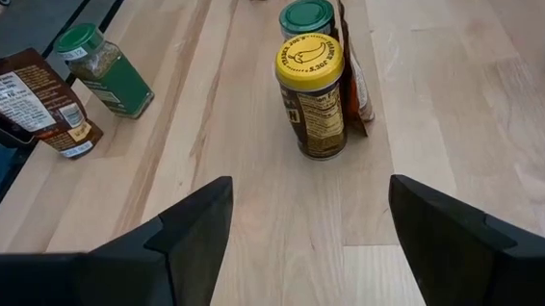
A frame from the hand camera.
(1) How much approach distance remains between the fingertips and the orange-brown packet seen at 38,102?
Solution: About 20.7 cm.
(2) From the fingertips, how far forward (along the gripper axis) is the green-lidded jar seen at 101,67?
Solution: Approx. 22.4 cm.
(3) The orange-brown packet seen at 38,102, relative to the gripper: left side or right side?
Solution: Left.
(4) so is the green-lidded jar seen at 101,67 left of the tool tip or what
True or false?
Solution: True
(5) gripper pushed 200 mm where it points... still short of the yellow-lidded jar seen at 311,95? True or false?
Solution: False
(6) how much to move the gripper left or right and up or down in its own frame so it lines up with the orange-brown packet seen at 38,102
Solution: Left 25.8 cm, then down 2.4 cm.
